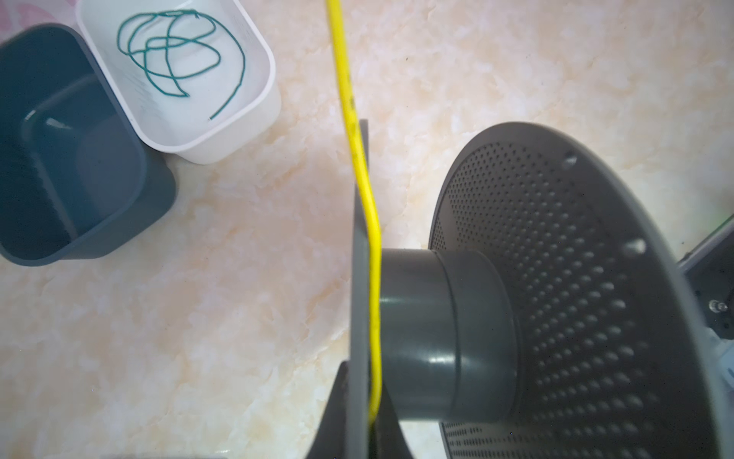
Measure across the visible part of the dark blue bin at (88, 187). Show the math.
Real size ≈ 21.6 cm
Edges: (88, 48), (88, 258)
Size in the image = 258 − 48 = 210 px
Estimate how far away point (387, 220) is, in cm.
31.6
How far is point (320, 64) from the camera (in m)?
0.352
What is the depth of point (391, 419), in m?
0.066
